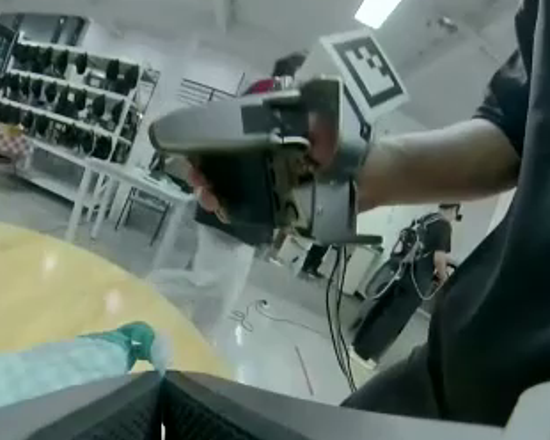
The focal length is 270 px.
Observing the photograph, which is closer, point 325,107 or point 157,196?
point 325,107

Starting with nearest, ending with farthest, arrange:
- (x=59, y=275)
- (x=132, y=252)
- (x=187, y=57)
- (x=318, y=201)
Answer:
1. (x=318, y=201)
2. (x=59, y=275)
3. (x=132, y=252)
4. (x=187, y=57)

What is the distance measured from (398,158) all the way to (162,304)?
0.378 meters

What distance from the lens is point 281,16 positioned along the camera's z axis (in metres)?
2.872

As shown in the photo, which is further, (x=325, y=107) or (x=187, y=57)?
(x=187, y=57)

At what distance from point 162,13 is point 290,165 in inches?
161.81

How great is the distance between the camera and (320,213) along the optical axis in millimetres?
210

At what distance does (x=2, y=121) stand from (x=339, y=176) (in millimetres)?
4270

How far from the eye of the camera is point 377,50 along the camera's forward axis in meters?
0.211

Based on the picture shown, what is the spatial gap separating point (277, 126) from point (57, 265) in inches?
15.01

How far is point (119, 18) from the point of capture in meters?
2.831

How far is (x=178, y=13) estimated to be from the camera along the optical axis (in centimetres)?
299.2

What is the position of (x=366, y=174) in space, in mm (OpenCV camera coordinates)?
(76, -37, 234)

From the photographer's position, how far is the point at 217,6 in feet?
8.457

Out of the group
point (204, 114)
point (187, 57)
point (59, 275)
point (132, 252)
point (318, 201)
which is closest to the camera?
point (204, 114)

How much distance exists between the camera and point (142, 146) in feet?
10.027

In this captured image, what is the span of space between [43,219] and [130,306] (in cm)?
258.2

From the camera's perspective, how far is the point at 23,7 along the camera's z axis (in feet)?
8.130

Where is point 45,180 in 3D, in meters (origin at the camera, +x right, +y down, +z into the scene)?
(-2.803, -0.589, 2.515)

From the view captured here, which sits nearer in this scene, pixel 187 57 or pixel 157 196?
pixel 157 196

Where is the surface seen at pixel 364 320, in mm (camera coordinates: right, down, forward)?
(983, 1014, 2878)

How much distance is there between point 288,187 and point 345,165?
0.154ft

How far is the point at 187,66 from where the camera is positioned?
3107 millimetres
